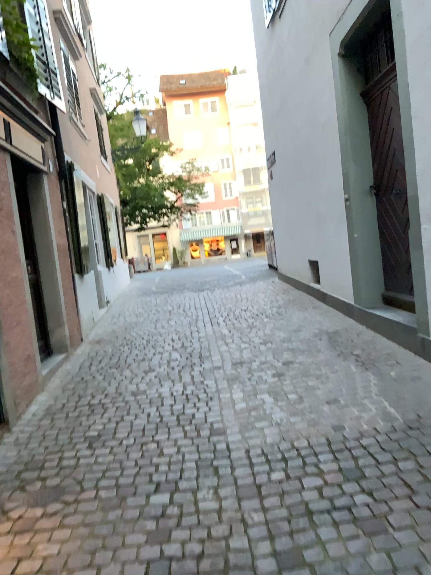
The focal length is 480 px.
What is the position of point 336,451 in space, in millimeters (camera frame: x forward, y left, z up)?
(2604, -661, -921)

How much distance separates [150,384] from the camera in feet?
13.6

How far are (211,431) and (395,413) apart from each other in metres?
1.15

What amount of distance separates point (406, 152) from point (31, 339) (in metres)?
3.34

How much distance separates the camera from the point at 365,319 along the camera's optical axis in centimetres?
494

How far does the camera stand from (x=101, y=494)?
2430 mm

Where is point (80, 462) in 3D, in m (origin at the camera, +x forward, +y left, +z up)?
(2.79, 0.77, -1.05)

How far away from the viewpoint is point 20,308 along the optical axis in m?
3.84

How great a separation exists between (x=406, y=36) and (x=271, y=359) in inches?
110

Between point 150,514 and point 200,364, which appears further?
point 200,364

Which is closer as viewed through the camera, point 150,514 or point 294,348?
point 150,514

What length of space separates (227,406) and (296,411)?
1.72 feet

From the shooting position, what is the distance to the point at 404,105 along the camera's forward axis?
11.8 feet

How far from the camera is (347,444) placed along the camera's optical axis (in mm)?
2656

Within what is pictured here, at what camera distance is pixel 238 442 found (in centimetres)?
288

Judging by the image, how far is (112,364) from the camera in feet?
16.1

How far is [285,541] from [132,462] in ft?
3.56

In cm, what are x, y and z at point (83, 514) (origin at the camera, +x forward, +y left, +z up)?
(227, 62, -110)

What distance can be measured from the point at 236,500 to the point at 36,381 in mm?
2352

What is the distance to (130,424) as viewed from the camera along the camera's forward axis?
3.30m

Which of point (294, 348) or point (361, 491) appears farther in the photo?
point (294, 348)
